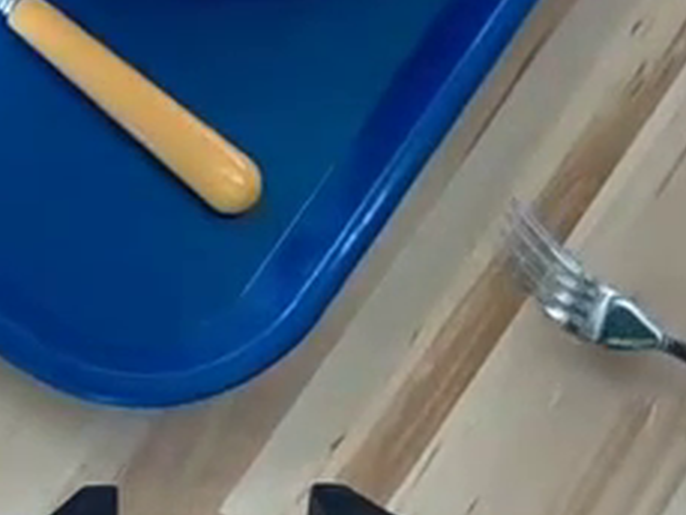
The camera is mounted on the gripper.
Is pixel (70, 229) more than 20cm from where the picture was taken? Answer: yep
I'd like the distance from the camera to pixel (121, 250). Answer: 30.9cm
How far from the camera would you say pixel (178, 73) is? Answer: 32.6cm
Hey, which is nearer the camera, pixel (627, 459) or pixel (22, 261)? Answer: pixel (22, 261)
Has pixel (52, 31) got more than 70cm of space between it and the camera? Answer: nope
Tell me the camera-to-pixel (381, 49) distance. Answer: 34.8cm
